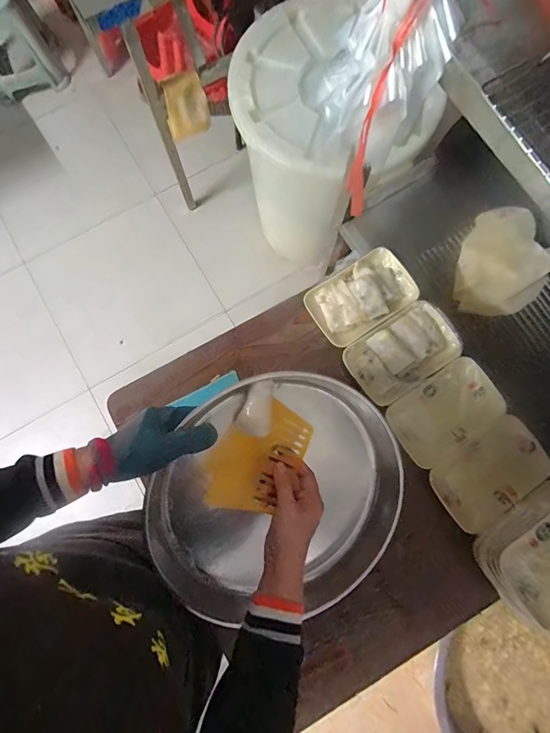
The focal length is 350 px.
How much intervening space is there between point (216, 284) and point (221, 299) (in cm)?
6.5

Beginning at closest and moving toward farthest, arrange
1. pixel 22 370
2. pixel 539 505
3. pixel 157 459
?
pixel 157 459 → pixel 539 505 → pixel 22 370

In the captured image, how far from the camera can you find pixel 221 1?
1.159 m

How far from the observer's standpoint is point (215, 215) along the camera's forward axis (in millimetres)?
1441

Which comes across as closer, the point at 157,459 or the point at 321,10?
the point at 157,459

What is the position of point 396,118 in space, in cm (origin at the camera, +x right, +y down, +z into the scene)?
(16.3, -33.3, 46.8)

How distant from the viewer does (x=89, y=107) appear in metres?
1.555

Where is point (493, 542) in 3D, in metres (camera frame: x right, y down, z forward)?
(0.321, 0.260, 0.514)

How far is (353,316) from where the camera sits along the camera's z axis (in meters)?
0.606

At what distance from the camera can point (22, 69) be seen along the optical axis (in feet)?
4.766

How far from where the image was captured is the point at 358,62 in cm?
42.5

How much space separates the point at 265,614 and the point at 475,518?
0.374 m

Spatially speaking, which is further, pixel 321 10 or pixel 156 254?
pixel 156 254

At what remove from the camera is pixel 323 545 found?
1.793ft

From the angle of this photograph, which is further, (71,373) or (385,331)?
(71,373)

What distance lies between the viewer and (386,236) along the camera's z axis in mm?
898

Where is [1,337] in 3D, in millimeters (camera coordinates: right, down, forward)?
(-1270, -135, 1625)

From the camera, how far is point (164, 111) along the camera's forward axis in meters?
1.026

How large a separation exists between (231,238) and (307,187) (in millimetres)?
616

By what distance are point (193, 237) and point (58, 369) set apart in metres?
0.972

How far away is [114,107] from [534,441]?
77.87 inches

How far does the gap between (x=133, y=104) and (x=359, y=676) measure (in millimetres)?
2095

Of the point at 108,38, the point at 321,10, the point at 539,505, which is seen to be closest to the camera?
the point at 539,505
